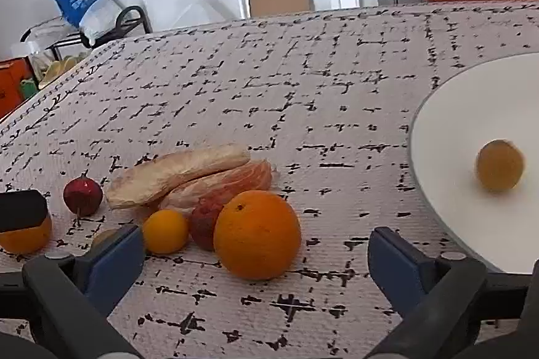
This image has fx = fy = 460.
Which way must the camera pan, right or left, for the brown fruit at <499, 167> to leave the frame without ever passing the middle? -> left
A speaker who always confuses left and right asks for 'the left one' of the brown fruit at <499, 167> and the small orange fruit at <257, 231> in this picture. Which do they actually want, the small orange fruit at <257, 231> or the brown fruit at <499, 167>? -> the brown fruit
